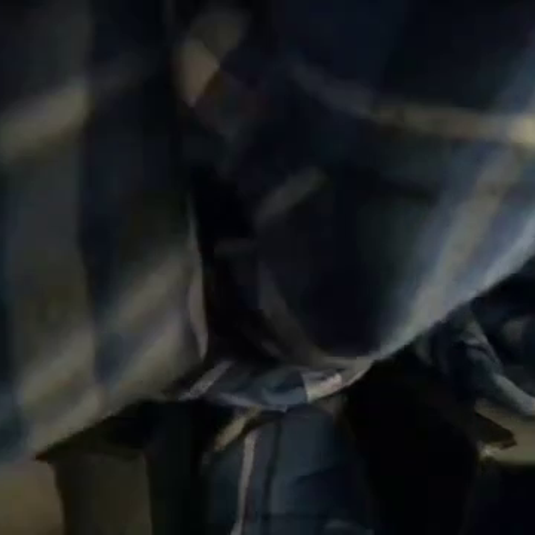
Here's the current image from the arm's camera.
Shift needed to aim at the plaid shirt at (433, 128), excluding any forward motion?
Go 1.4cm right and 5.2cm up.
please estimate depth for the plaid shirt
Approximately 5.4cm.
